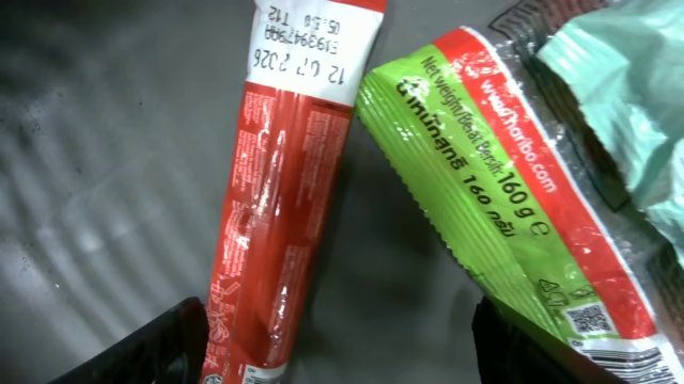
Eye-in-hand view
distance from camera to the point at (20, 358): 0.111 metres
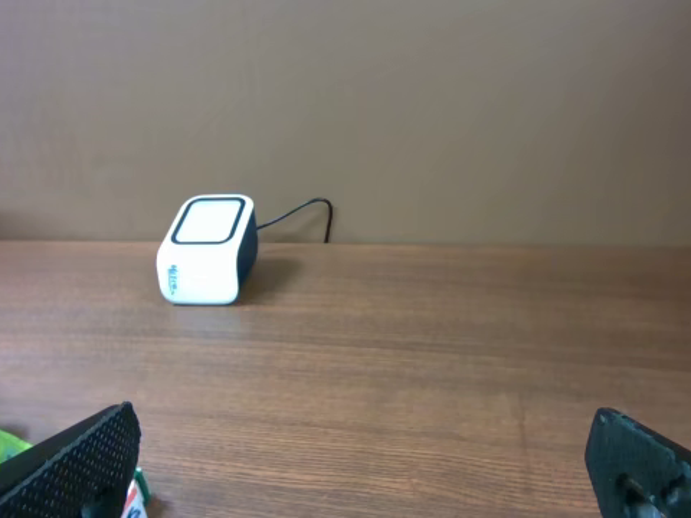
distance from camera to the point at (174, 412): 0.367 metres
